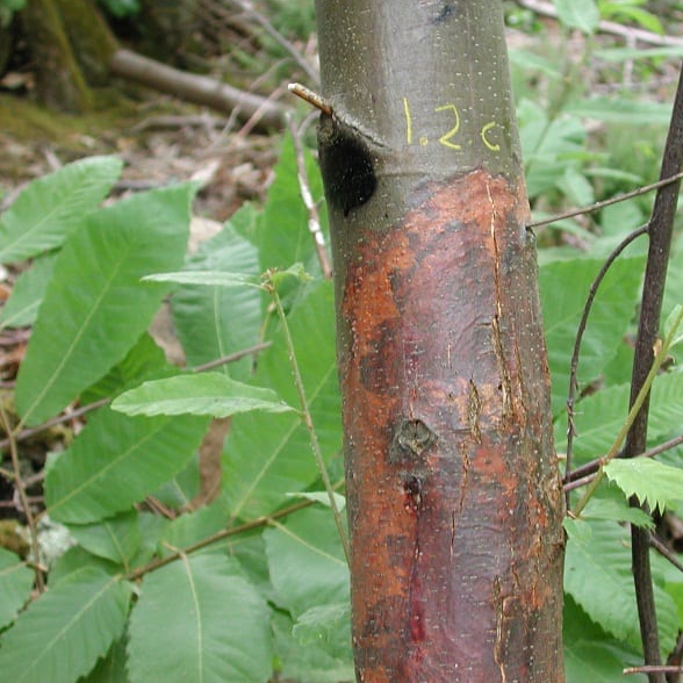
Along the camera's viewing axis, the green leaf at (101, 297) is 73.4 centimetres out.
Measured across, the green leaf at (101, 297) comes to 6.2 centimetres.
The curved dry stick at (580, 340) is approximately 0.3 centimetres in width.
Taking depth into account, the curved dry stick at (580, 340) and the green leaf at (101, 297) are 29.0 centimetres apart.
